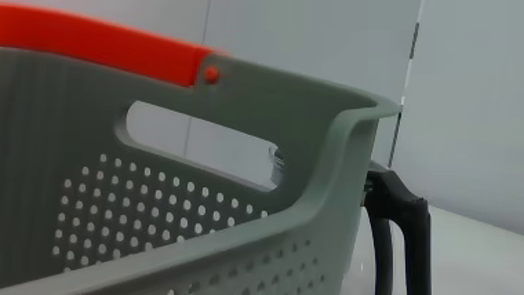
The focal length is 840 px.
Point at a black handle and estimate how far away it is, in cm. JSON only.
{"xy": [390, 200], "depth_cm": 55.0}
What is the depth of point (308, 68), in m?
0.793
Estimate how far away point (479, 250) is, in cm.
83.7
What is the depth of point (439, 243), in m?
0.840
